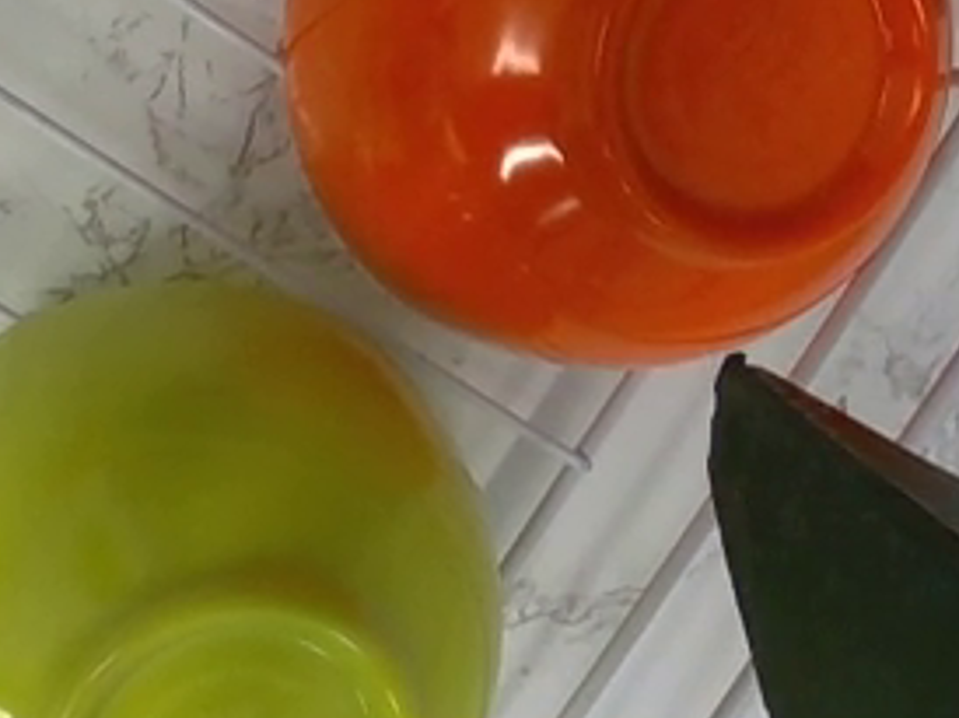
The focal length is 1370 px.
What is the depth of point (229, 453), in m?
0.19
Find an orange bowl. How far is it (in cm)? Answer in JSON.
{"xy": [617, 33], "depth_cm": 17.9}
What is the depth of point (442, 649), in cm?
19.8
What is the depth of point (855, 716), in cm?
10.9
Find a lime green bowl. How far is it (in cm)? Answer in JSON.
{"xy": [197, 656], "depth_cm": 17.9}
